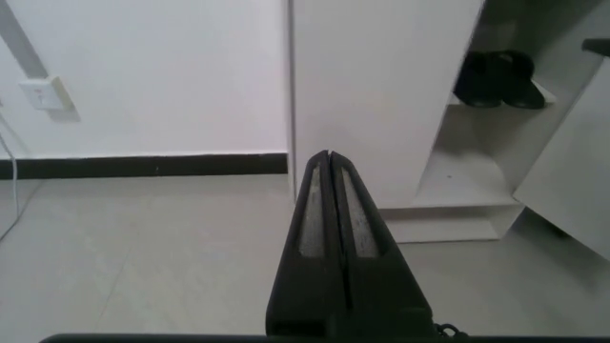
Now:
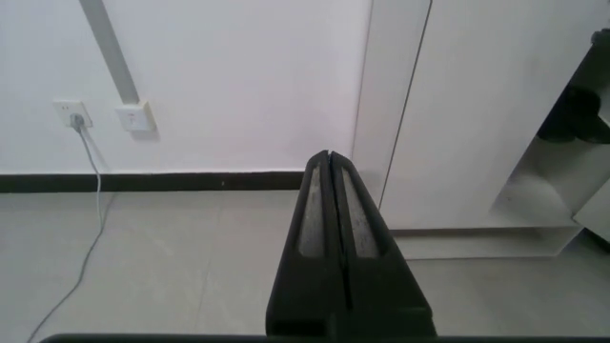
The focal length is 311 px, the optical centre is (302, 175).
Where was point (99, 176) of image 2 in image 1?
[15, 162]
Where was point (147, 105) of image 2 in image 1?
[57, 80]
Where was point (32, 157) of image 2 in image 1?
out of view
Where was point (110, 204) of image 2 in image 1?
[32, 194]
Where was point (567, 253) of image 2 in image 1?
[517, 236]
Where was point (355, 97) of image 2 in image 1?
[282, 70]
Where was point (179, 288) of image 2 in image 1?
[89, 276]
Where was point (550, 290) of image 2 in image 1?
[494, 274]
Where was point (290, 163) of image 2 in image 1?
[226, 145]
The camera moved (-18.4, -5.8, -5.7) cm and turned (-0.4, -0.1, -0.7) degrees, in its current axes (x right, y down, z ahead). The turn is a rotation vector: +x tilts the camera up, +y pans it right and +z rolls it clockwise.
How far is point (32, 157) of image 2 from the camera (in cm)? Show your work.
Match in image 1: out of view, so can't triangulate
Depth by eye ≈ 88.5 cm
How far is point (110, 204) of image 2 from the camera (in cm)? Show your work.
Match in image 1: (32, 194)
Lens distortion: small
Corrected for the turn = (32, 194) rotated by (0.4, 0.1, 0.7) degrees = (33, 189)
Disparity in x = 33 − 110 = -77 px
Pixels from centre = 33 − 302 = -269 px
Depth = (focal length × move right − pixels from centre × move ahead) ÷ disparity = (311 × (-18.4) − (-269) × (-5.7)) ÷ (-77) = (-5722.4 − 1533.3) ÷ (-77) = -7255.7 ÷ (-77) = 94.2 cm
